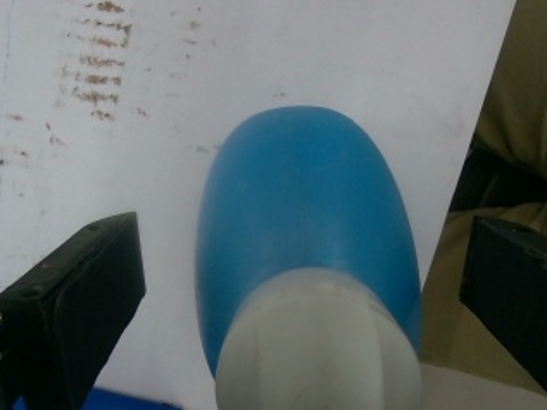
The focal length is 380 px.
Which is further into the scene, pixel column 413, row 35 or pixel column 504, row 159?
pixel column 504, row 159
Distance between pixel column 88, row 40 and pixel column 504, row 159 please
398 mm
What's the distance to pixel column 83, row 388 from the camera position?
70 mm
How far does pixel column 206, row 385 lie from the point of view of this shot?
263 mm
